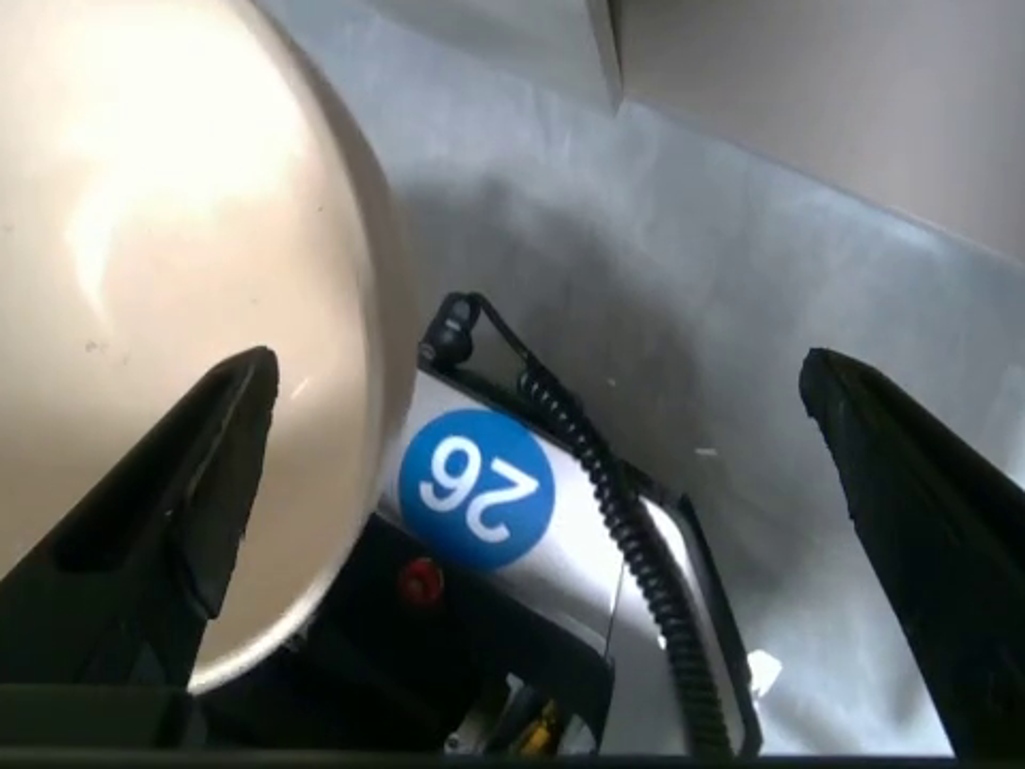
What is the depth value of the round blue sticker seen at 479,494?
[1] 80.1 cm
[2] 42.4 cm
2
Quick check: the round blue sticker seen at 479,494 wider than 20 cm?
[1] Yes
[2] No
2
